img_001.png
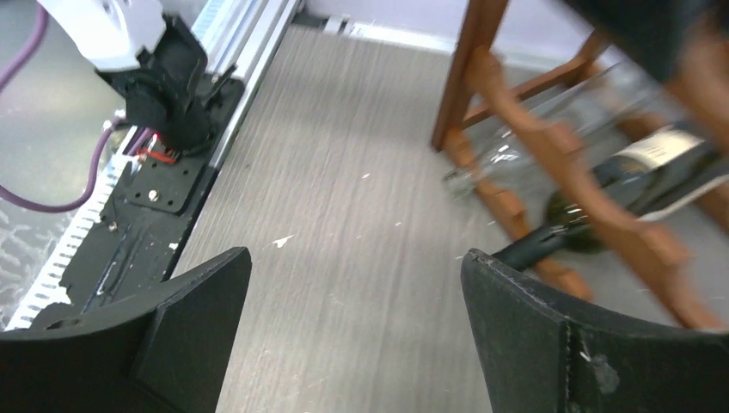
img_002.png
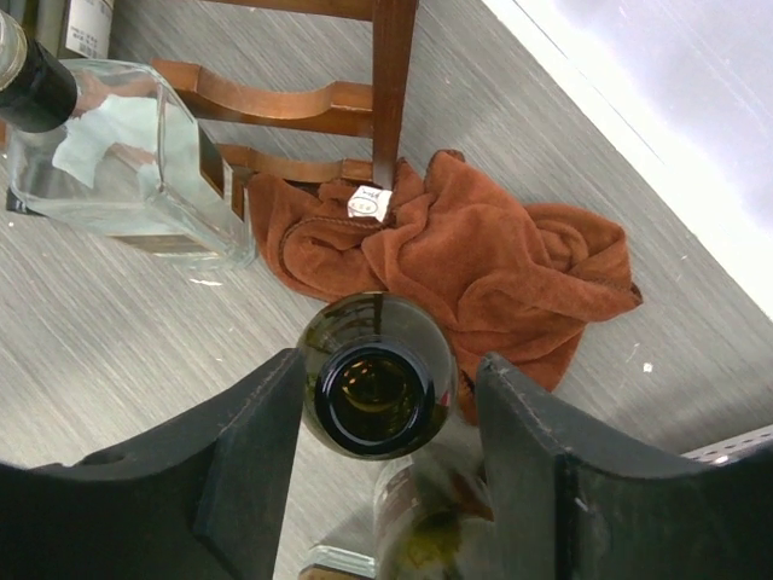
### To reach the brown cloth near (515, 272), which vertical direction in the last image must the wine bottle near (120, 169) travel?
down

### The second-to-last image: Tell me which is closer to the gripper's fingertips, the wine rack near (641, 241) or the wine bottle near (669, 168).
wine rack

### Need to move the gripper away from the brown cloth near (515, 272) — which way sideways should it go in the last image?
left

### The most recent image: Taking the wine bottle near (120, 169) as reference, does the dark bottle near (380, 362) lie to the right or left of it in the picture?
right

